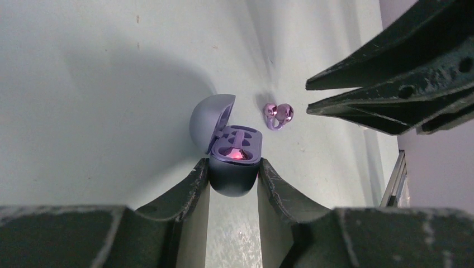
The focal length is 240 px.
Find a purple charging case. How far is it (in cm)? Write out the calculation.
Location: (232, 172)
Edge pixels: (209, 96), (249, 189)
Span in the image = √((249 − 209)² + (189 − 96)²) = 101 px
Real span ≈ 5.6 cm
Distance = focal length × real span / span in the image = 240 × 5.6 / 101 = 13.3 cm
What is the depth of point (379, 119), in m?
0.201
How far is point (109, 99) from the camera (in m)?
0.121
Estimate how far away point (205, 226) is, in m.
0.119
